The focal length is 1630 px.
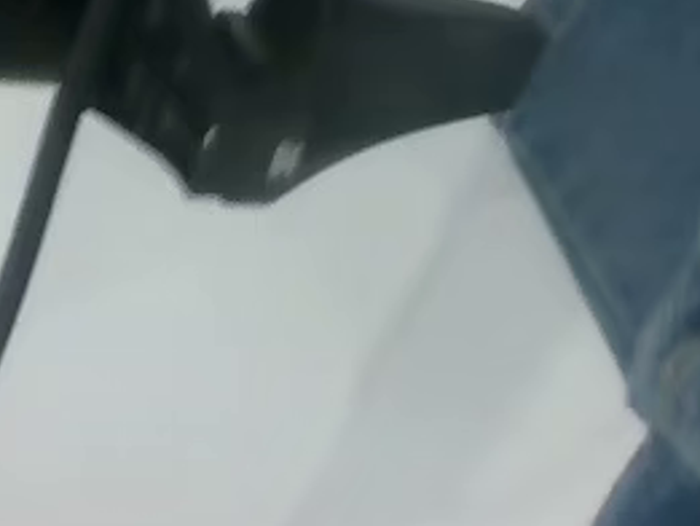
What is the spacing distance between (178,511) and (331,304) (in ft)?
0.328

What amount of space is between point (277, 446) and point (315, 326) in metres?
0.041

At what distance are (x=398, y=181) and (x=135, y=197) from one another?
160mm

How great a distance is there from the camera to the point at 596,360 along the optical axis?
1.428ft

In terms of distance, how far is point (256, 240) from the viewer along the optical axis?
568mm

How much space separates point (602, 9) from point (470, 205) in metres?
0.085

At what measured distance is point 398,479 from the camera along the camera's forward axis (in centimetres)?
48.5

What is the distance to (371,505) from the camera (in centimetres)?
49.1

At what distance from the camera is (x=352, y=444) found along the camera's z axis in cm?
50.3

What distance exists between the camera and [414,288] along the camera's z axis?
0.496 m

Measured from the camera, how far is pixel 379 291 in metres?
0.510

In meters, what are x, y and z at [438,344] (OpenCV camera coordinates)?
(0.026, 0.024, 0.483)

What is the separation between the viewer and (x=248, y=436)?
0.546 m

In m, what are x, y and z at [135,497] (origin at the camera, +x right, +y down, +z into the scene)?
(-0.078, 0.085, 0.591)

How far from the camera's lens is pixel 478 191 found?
19.03 inches

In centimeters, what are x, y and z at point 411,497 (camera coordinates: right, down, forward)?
(1.8, 6.8, 47.8)

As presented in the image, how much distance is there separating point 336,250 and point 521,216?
3.24 inches
